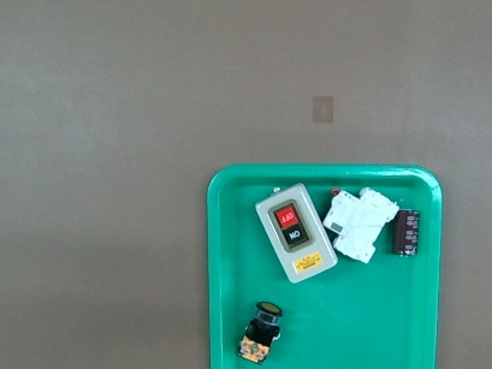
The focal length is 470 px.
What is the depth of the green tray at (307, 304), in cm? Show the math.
True span ~ 26.2 cm
Edge pixels: (209, 304), (437, 304)
Apparent span = 437 - 209 = 228 px
Distance from the camera = focal length * true span / apparent span = 470 * 26.2 / 228 = 54.0 cm
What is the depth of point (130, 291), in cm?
56.5
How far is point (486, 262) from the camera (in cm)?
55.7
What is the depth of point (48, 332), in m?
0.573
